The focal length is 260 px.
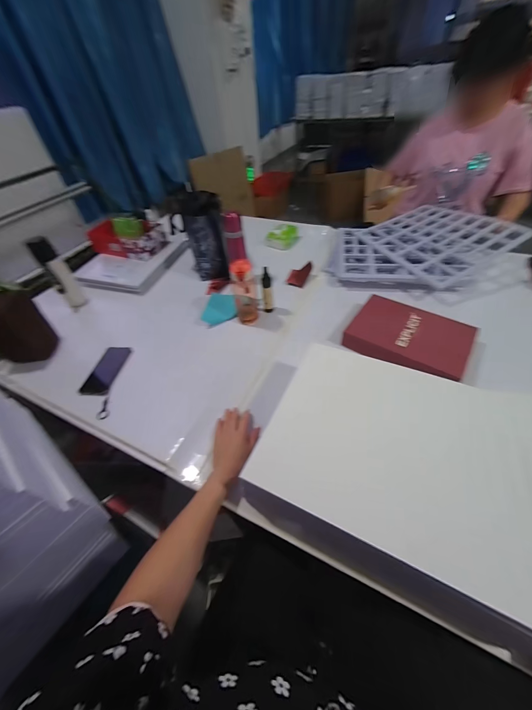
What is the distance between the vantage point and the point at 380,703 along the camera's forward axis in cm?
48.4

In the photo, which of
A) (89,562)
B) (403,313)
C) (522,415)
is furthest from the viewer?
(403,313)

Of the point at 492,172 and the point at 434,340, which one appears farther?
the point at 492,172

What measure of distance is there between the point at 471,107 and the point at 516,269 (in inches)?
24.38

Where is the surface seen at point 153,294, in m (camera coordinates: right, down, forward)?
(-0.454, -0.245, 1.055)

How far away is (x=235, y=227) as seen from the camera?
2.850 ft

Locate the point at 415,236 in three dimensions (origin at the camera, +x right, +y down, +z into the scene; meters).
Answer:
(0.595, -0.472, 1.040)

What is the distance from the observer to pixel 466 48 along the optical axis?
34.62 inches

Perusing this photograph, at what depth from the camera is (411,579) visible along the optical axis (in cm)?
43.8

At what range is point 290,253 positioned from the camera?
121.3cm

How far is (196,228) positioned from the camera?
88.5 cm

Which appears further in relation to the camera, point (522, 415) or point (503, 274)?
point (503, 274)

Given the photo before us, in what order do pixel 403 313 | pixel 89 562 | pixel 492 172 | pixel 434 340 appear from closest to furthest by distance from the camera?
pixel 89 562
pixel 434 340
pixel 403 313
pixel 492 172

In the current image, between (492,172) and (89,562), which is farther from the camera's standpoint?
(492,172)

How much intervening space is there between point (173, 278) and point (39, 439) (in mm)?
753

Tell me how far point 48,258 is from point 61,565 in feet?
3.018

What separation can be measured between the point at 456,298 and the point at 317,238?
24.63 inches

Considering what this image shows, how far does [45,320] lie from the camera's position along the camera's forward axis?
89.0 centimetres

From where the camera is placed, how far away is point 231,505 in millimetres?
492

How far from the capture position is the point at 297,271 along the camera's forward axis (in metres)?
1.003

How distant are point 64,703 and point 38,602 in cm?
49.6

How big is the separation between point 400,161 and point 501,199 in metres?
0.453

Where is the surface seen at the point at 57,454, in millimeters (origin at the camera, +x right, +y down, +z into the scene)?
(-448, 214, 562)
